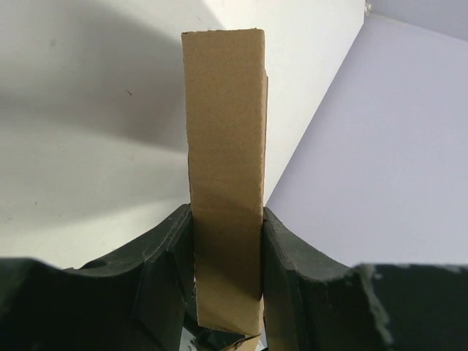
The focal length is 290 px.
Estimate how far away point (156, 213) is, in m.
0.329
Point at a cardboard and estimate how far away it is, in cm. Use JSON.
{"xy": [223, 60], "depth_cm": 10.9}
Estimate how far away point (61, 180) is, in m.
0.204
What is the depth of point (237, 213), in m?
0.125
